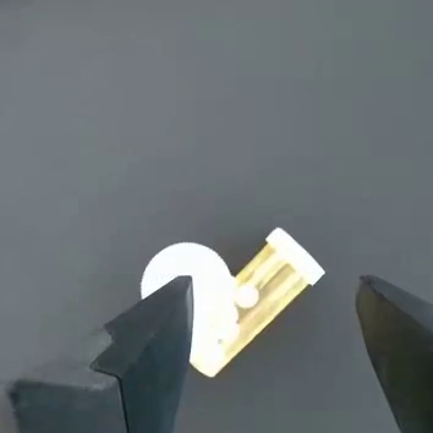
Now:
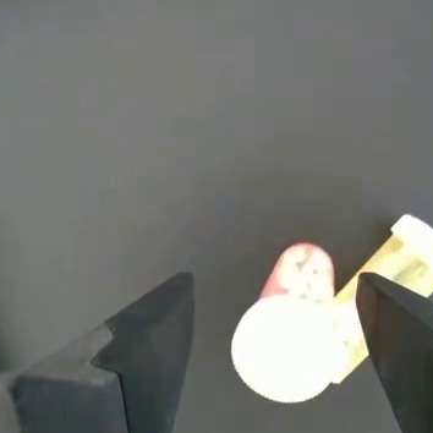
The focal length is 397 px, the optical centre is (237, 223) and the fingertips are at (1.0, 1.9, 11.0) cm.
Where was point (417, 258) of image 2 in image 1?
[285, 265]
